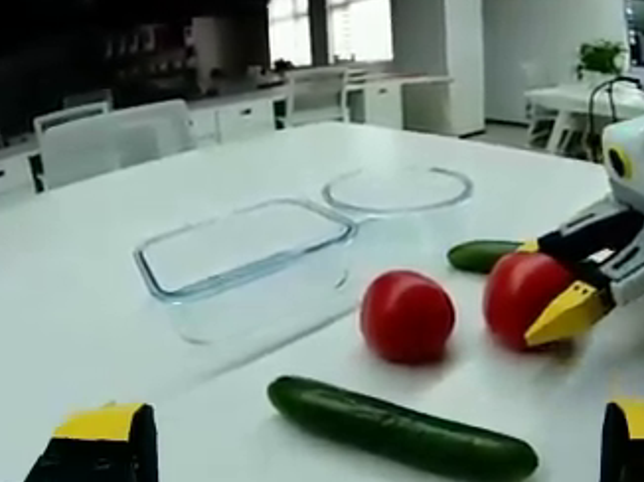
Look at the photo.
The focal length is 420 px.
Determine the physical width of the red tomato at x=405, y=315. That'd be about 6.6 cm.
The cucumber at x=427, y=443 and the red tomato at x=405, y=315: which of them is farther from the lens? The red tomato, by depth.
